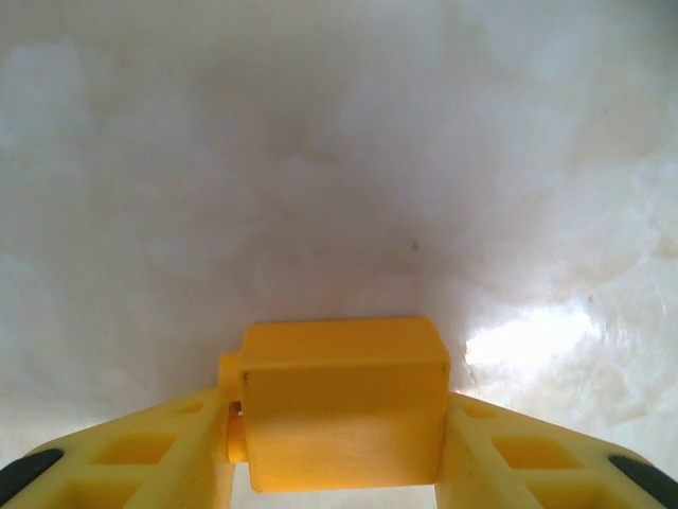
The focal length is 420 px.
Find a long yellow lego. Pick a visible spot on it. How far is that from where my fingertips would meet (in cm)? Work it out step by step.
Where the fingertips would meet: at (335, 410), depth ~ 9.4 cm
Long yellow lego: at (328, 405), depth ~ 7.6 cm
Forward = object depth - fingertip depth = 7.6 - 9.4 = -1.8 cm
Right of the fingertips ~ -0.1 cm
Down from the fingertips ~ -0.7 cm
Total distance = sqrt(forward**2 + right**2 + down**2) = sqrt((-1.8)**2 + (-0.1)**2 + (-0.7)**2) = 1.9 cm
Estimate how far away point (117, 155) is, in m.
0.073
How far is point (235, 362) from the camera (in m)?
0.084
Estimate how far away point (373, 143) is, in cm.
7.6
